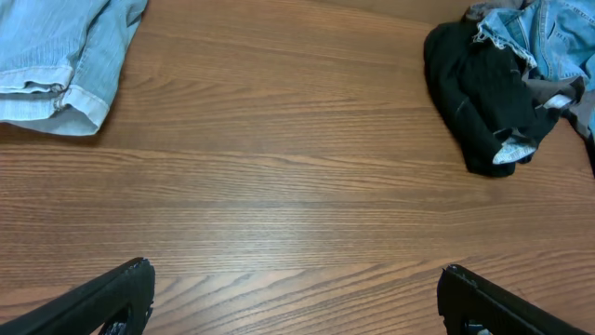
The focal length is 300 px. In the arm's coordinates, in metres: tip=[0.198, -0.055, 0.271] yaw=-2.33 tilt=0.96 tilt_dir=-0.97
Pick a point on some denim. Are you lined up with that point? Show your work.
Denim: at (65, 36)
Going straight down, the gripper lands at: (222, 309)
Error right in the image ≈ -0.221 m
Error up in the image ≈ 0.284 m
Image right, in the arm's axes = (cos(yaw), sin(yaw)) = (cos(-2.33), sin(-2.33)) = (-0.688, -0.725)
Image up, in the arm's axes = (-sin(yaw), cos(yaw)) = (0.725, -0.688)
Move = error right × image right + error up × image up = -0.221 × (-0.688, -0.725) + 0.284 × (0.725, -0.688) = (0.358, -0.035) m
Goal = tip + move = (0.198, -0.055) + (0.358, -0.035) = (0.556, -0.090) m
Distance to move = √(0.358² + (-0.035)²) = 0.360 m
Lined up (within 0.02 m)? 0.360 ≥ 0.02, so no
